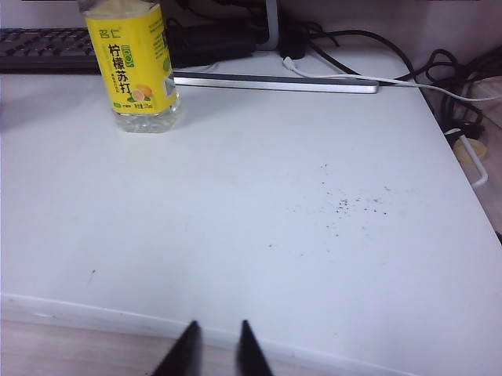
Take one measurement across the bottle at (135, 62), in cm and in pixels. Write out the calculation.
Physical size ~ 5.8 cm
Edge pixels: (101, 70), (168, 55)
Size in pixels = sqrt((168 - 101)**2 + (70 - 55)**2) = 69 px
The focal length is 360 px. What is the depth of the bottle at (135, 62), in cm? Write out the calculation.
Depth = focal length * physical size / size in pixels = 360 * 5.8 / 69 = 30.3 cm
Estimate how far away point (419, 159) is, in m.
0.300
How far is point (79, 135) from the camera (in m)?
0.344
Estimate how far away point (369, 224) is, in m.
0.244
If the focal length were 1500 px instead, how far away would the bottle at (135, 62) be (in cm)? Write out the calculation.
Depth = focal length * physical size / size in pixels = 1500 * 5.8 / 69 = 126.1 cm
